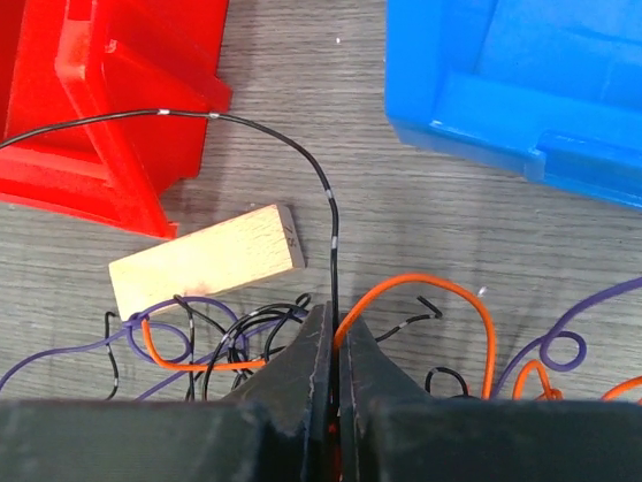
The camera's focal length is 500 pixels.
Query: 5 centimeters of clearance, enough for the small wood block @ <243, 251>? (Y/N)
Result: Y
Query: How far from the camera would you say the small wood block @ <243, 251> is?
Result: Relative to the camera, the small wood block @ <243, 251> sits at a depth of 18.1 centimeters.
